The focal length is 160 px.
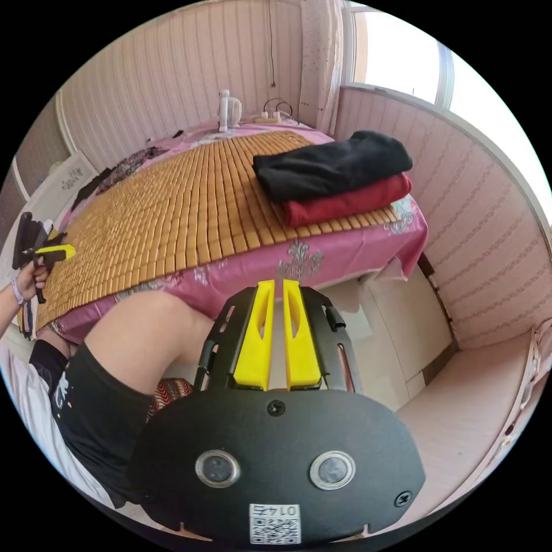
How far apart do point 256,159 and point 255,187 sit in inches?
2.70

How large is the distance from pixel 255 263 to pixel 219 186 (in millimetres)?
261

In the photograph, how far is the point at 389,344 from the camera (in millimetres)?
630

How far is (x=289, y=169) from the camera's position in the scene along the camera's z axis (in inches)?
10.53

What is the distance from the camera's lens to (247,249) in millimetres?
272

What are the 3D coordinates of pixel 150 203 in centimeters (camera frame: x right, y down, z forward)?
(-38.1, -24.1, 37.1)

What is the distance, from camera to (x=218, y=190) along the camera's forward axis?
1.180 ft

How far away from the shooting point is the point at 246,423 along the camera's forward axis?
0.039 metres

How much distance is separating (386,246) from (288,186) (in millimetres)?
311

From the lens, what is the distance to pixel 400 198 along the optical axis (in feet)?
0.941

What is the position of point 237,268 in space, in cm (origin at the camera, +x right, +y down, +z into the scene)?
(-6.9, -2.5, 28.7)

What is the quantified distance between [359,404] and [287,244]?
269mm

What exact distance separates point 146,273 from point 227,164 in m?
0.431

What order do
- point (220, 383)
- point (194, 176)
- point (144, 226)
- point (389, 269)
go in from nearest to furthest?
point (220, 383) < point (144, 226) < point (194, 176) < point (389, 269)

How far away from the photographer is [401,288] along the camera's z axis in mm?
758

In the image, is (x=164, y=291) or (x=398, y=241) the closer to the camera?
(x=164, y=291)

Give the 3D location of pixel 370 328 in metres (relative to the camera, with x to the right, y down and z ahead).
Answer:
(0.451, 0.221, 0.671)

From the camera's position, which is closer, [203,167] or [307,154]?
[307,154]

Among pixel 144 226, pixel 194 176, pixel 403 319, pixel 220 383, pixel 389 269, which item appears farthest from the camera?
pixel 403 319

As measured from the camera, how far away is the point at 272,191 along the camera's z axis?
9.97 inches

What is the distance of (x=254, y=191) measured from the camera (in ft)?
1.138

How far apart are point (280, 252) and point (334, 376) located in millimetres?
253

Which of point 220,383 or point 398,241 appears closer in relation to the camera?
point 220,383
